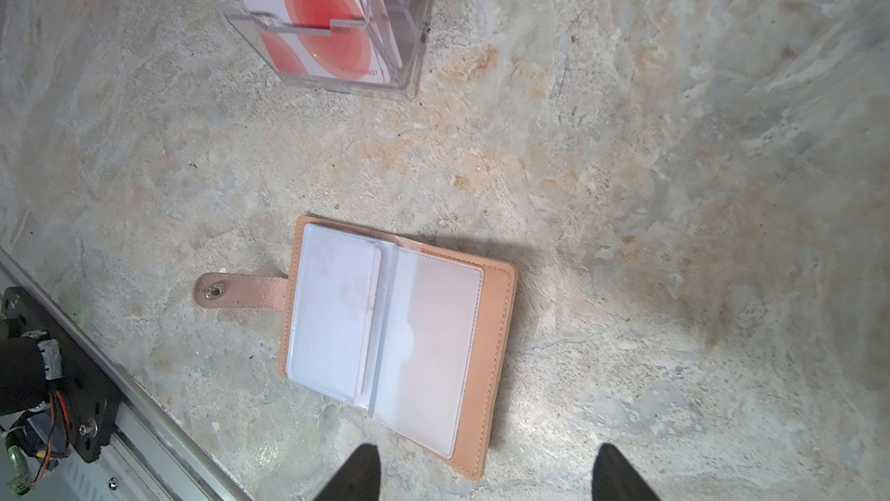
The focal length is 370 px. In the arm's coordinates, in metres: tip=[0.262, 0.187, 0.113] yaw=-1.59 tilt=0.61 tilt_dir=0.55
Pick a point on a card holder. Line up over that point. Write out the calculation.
Card holder: pixel (438, 335)
Where the gripper would land: (553, 364)
Gap right in the picture ≈ -0.057 m
Gap up in the picture ≈ 0.013 m
Picture right, in the arm's axes = (cos(yaw), sin(yaw)) = (cos(-1.59), sin(-1.59)) = (-0.019, -1.000)
Picture up, in the arm's axes = (-sin(yaw), cos(yaw)) = (1.000, -0.019)
Move = gap right × picture right + gap up × picture up = -0.057 × (-0.019, -1.000) + 0.013 × (1.000, -0.019) = (0.014, 0.057) m
New position = tip + move = (0.262, 0.187) + (0.014, 0.057) = (0.276, 0.244) m
Distance to move = √(0.014² + 0.057²) = 0.059 m
Lined up to begin with (within 0.02 m)? 0.059 ≥ 0.02, so no
